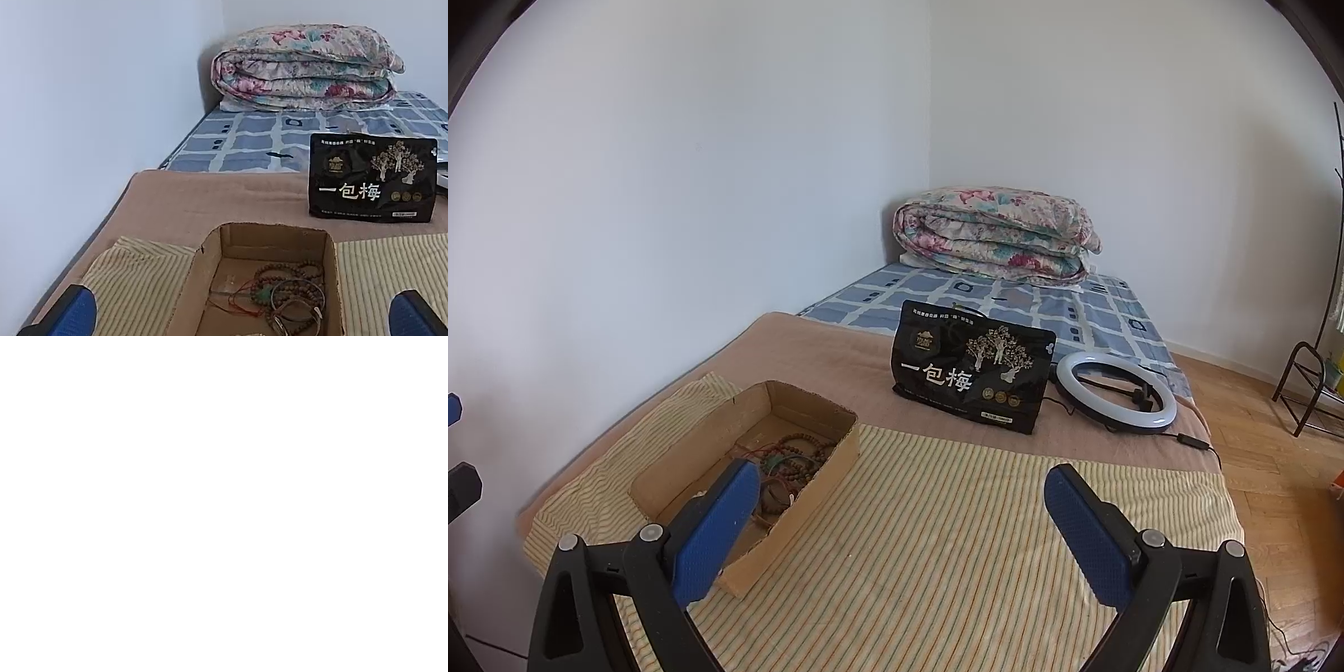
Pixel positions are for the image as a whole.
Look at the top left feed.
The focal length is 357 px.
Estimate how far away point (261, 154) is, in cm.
94.8
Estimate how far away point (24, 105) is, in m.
0.439
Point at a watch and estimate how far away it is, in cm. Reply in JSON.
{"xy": [298, 324], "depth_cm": 40.9}
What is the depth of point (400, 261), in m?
0.498
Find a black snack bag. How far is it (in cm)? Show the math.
Location: (373, 183)
Edge pixels: (369, 222), (375, 135)
Apparent span = √((375 - 369)² + (222 - 135)²) = 87 px
Physical span ≈ 15.3 cm
Distance from the camera = focal length × physical span / apparent span = 357 × 15.3 / 87 = 62.8 cm
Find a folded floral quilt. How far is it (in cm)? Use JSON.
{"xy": [307, 67], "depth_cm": 127.7}
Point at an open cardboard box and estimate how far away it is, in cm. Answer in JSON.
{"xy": [180, 322], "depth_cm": 37.3}
